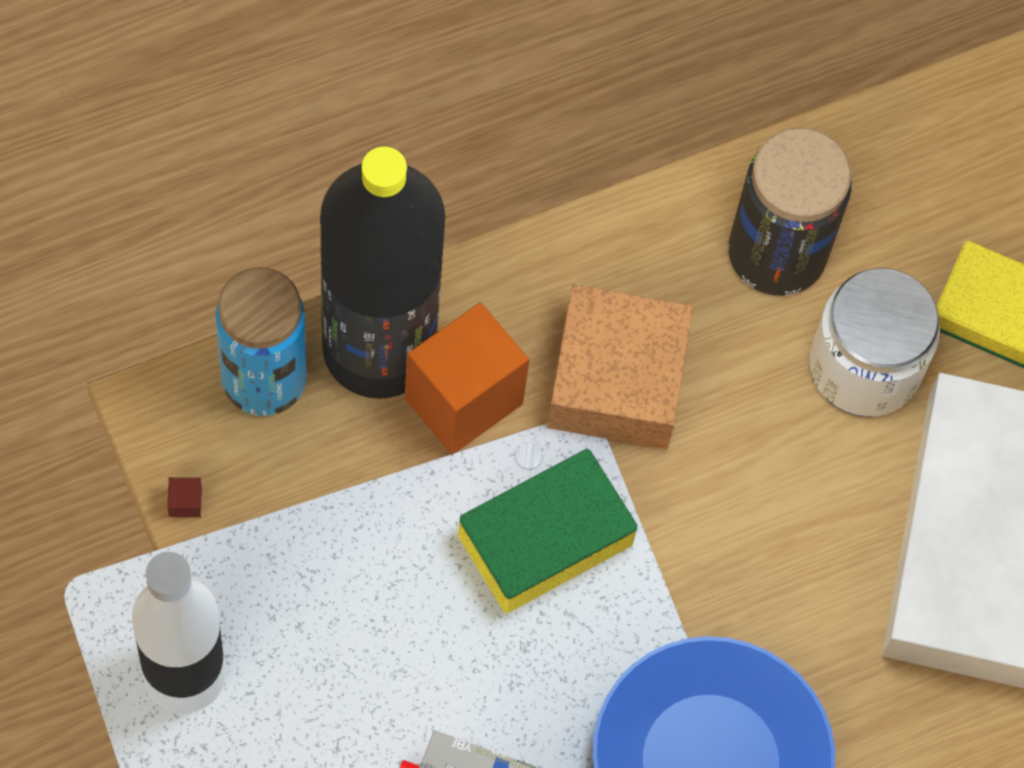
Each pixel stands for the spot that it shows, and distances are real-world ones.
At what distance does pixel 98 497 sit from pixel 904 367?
1.009m

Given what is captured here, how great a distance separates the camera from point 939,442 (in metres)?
2.311

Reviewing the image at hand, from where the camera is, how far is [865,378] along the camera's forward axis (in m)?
2.293

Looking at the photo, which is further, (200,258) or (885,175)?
(200,258)

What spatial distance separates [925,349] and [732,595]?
0.768 feet

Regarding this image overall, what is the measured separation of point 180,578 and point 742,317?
0.562 meters

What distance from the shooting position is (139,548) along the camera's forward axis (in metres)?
2.984

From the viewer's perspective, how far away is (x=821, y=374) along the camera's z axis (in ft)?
7.684

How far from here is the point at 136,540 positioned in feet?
9.798

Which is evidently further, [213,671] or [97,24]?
[97,24]

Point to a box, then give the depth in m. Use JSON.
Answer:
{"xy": [620, 367], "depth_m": 2.312}

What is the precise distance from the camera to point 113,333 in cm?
306.8

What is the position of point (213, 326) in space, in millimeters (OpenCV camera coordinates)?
(-300, -58, 3077)

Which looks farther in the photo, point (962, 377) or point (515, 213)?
point (515, 213)

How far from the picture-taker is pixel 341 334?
7.417ft

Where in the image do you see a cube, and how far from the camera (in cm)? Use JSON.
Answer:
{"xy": [184, 497], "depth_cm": 228.6}

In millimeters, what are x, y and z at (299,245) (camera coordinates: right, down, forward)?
(-216, -141, 3115)

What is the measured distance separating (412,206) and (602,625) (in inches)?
14.77

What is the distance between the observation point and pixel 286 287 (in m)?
2.224
